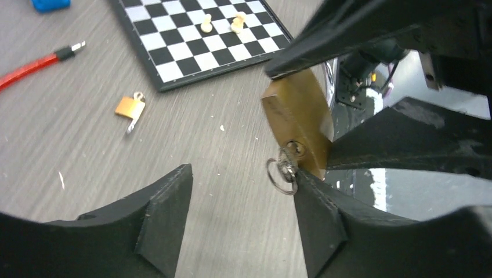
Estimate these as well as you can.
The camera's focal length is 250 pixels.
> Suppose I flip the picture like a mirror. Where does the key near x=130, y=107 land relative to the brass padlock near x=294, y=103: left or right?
right
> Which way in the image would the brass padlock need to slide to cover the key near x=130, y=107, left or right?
left
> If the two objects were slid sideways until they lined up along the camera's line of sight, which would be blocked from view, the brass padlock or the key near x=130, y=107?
the key
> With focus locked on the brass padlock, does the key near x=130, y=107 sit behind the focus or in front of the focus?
behind the focus
